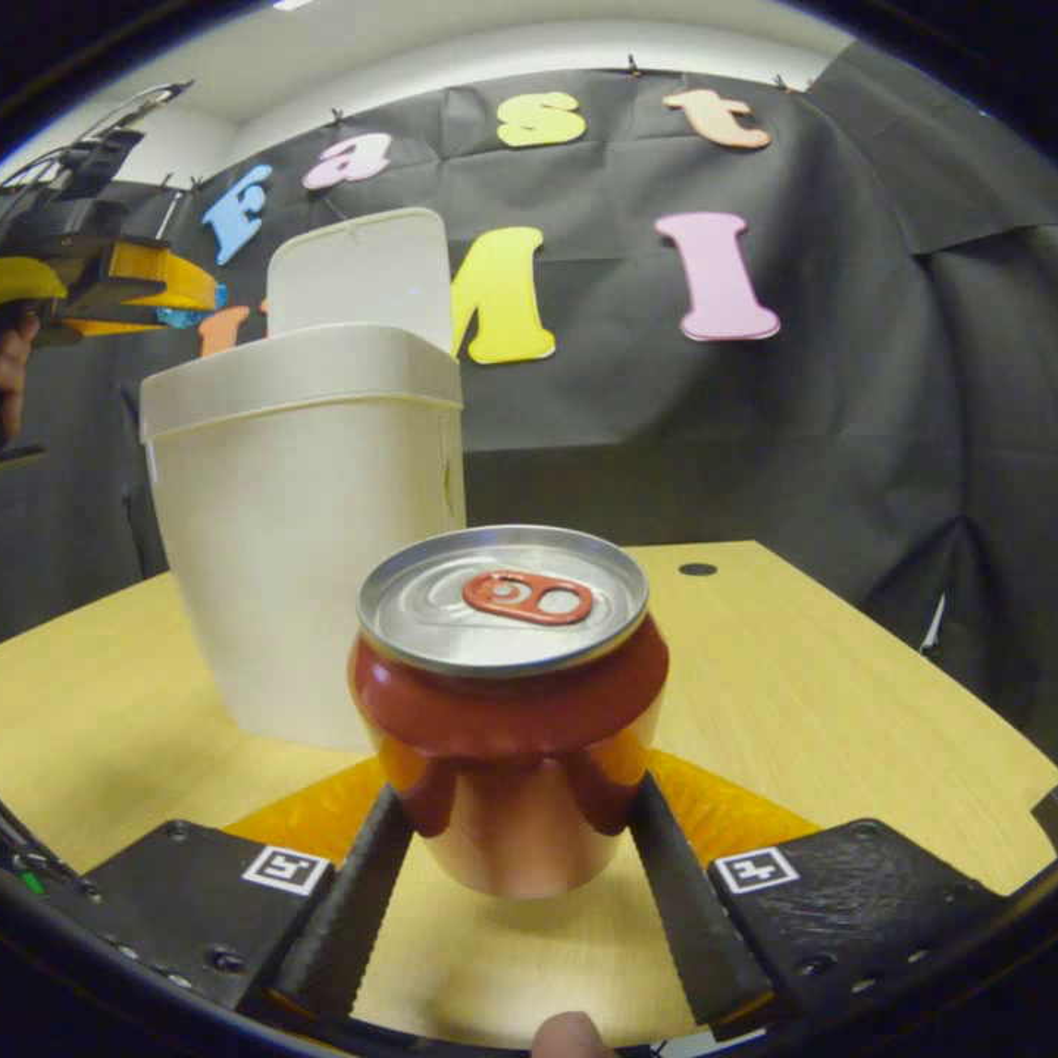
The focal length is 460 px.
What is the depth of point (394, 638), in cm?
7.8
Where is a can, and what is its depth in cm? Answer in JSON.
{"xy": [510, 656], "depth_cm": 7.3}
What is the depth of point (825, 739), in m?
0.23
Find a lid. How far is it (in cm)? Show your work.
Pixel: (497, 600)
Endpoints: (359, 601), (647, 601)
Apparent size = 647 - 359 = 288 px
Physical size ~ 5.6 cm
Depth = focal length * physical size / apparent size = 460 * 5.6 / 288 = 8.9 cm
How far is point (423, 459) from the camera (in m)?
0.27
